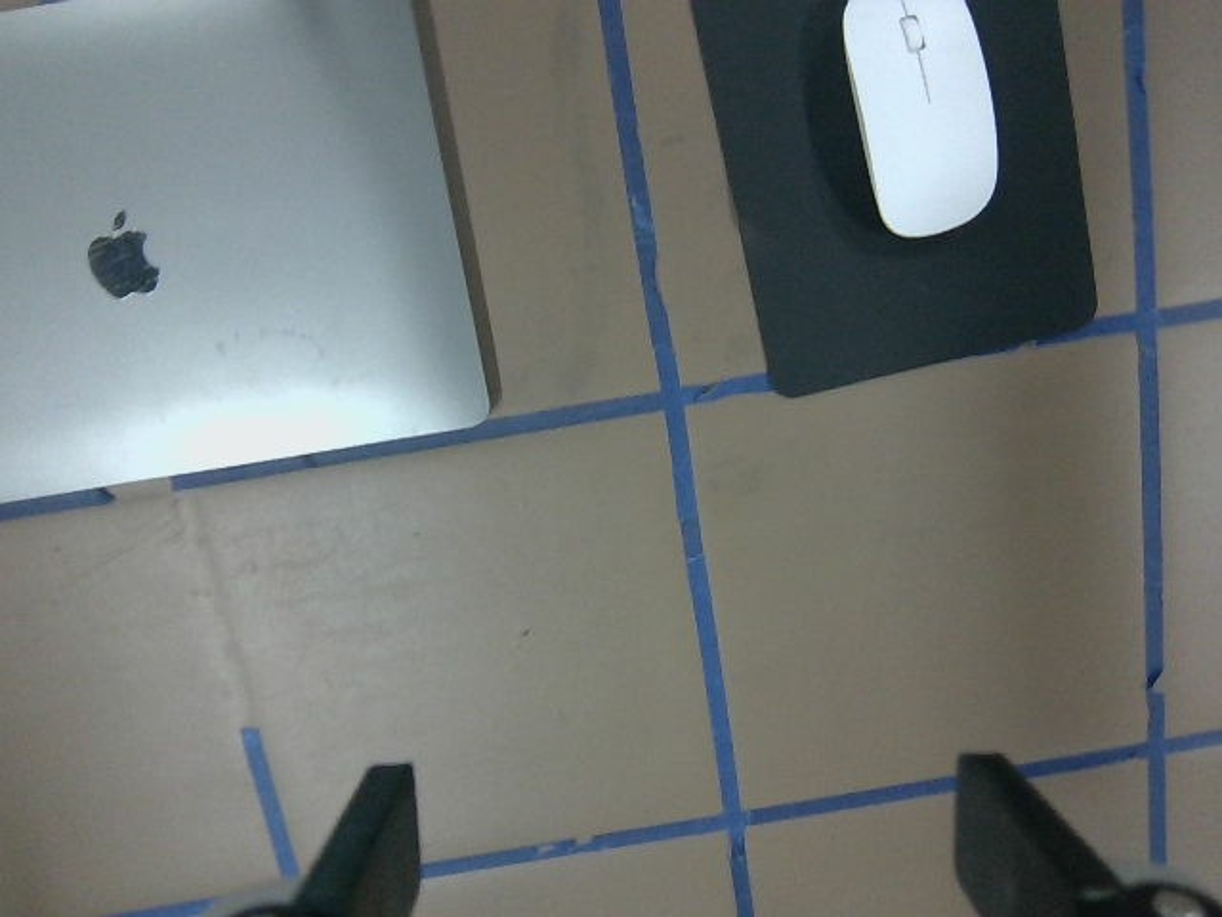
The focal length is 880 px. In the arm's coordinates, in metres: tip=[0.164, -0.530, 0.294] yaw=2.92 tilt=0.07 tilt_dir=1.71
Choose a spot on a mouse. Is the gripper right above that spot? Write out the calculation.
Mouse: pixel (919, 75)
Going straight down, the gripper lands at: (627, 485)
Offset right in the picture ~ 0.130 m
Offset up in the picture ~ 0.187 m
Picture right, in the arm's axes = (cos(yaw), sin(yaw)) = (cos(2.92), sin(2.92)) = (-0.976, 0.220)
Picture up, in the arm's axes = (-sin(yaw), cos(yaw)) = (-0.220, -0.976)
Move = offset right * picture right + offset up * picture up = 0.130 * (-0.976, 0.220) + 0.187 * (-0.220, -0.976) = (-0.168, -0.154) m
Target = tip + move = (0.164, -0.530) + (-0.168, -0.154) = (-0.004, -0.684) m
Distance to move = sqrt((-0.168)**2 + (-0.154)**2) = 0.228 m
Lined up (within 0.02 m)? 0.228 >= 0.02, so no
